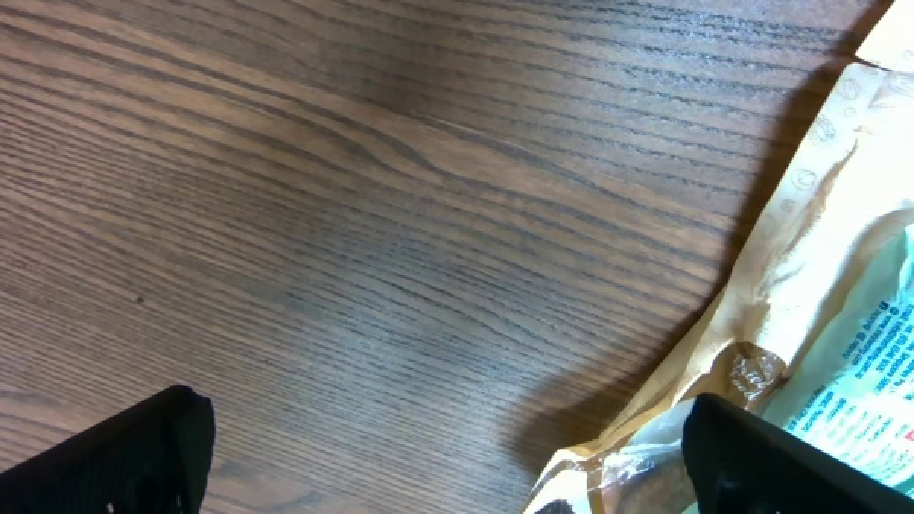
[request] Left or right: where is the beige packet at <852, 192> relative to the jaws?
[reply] Right.
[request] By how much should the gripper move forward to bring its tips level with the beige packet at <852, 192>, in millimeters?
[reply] 49 mm.
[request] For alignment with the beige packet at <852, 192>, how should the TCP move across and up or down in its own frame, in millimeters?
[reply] Right 107 mm, up 28 mm.
